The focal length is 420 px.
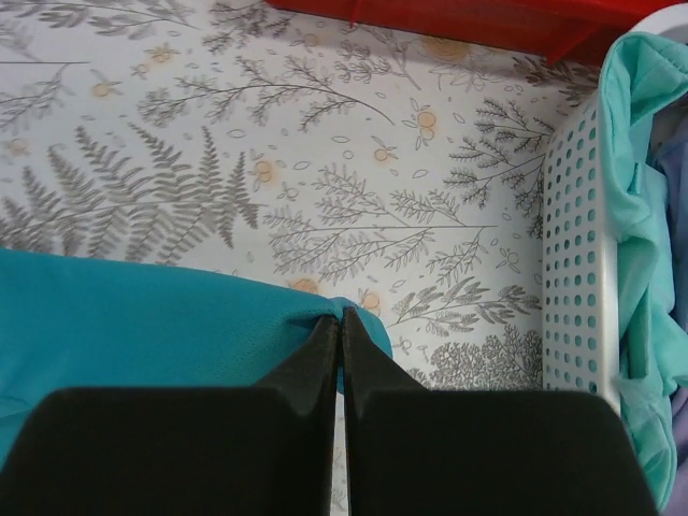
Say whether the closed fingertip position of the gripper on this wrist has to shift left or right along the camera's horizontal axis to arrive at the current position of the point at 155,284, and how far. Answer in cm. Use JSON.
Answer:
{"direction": "left", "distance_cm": 7.9}

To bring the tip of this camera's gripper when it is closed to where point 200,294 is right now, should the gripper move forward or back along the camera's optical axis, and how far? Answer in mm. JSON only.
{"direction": "forward", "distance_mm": 22}

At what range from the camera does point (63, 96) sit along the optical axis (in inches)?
9.75

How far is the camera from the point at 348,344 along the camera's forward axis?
4.19 inches

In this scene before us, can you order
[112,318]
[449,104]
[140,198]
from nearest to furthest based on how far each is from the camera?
1. [112,318]
2. [140,198]
3. [449,104]

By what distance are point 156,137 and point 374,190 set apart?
139 millimetres

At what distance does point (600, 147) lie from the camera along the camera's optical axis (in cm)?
19.8

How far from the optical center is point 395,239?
0.912 ft

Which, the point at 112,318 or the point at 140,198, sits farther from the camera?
the point at 140,198

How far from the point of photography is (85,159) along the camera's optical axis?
24.7 cm

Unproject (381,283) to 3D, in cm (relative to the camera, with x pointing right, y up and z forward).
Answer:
(2.4, -1.3, 27.4)

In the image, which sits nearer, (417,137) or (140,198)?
(140,198)

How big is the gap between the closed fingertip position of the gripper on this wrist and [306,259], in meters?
0.121

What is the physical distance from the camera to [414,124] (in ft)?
0.942

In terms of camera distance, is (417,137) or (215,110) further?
(417,137)

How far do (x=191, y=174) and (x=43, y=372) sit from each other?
132 millimetres

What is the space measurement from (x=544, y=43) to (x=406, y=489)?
33.7cm

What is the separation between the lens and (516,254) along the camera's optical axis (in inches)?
11.54

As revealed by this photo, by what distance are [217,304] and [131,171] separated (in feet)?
0.439

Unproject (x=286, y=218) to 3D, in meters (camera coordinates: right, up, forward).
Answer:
(-0.036, 0.028, 0.266)

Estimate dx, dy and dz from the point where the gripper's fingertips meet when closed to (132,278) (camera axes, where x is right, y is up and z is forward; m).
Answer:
(-0.090, 0.012, 0.033)

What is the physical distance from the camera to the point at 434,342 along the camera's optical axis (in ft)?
0.910

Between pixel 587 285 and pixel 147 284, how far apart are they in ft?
0.723

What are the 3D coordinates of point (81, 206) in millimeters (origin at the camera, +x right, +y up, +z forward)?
(-154, 33, 245)

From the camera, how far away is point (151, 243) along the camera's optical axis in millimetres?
250

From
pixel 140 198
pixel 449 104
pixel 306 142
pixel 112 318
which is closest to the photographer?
pixel 112 318

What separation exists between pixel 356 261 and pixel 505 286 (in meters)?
0.106
